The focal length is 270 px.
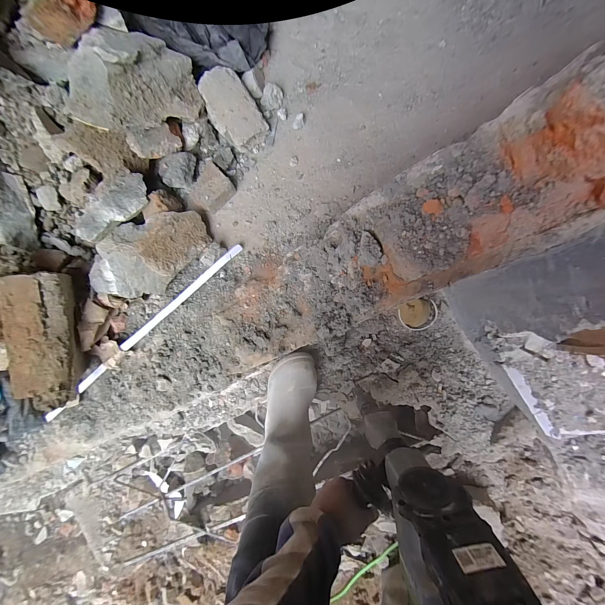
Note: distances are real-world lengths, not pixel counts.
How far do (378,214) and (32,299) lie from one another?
1.684 feet

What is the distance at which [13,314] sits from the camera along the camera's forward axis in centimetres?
40.5

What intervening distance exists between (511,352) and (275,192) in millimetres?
576

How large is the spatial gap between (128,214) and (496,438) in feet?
2.880

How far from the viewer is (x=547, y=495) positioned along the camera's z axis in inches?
26.59

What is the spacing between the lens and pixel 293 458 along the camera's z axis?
577mm

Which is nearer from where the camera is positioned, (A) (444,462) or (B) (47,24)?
(B) (47,24)

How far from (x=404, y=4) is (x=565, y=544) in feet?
4.096

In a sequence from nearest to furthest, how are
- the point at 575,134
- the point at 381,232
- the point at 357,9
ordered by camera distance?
the point at 575,134
the point at 381,232
the point at 357,9

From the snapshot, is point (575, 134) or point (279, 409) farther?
point (279, 409)

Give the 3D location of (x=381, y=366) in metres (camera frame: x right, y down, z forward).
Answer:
(0.202, 0.164, 0.703)

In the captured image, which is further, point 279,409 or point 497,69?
point 279,409

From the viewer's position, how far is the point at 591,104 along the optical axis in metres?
0.201

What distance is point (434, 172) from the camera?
295 mm

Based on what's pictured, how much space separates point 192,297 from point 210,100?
0.345 meters

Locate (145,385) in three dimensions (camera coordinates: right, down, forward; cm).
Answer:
(-28.2, 14.9, 49.5)

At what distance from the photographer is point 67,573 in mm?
1207

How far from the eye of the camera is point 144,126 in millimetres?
428

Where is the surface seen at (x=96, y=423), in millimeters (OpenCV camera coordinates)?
(-391, 230, 522)

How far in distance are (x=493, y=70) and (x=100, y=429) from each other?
0.961 m

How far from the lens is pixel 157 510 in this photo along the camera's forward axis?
1.177m

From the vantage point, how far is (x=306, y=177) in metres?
0.511

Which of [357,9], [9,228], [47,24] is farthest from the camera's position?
[357,9]
